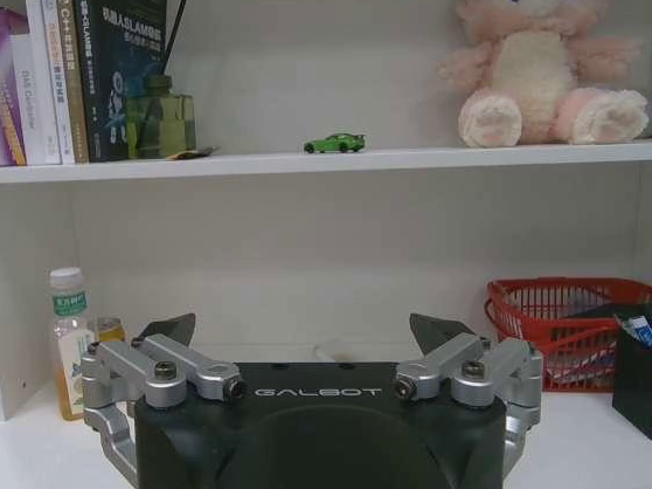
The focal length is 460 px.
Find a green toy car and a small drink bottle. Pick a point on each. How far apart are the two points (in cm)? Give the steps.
Green toy car: pixel (335, 144), depth ~ 58.7 cm
Small drink bottle: pixel (70, 339), depth ~ 60.5 cm
Offset in the image plane ~ 43.2 cm
Depth offset = 60.5 - 58.7 = 1.8 cm
Distance = sqrt(offset in the image plane**2 + depth offset**2) = sqrt(43.2**2 + 1.8**2) = 43.2 cm
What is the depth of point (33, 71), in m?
0.60
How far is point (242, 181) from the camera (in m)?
0.79
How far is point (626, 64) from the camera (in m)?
0.59
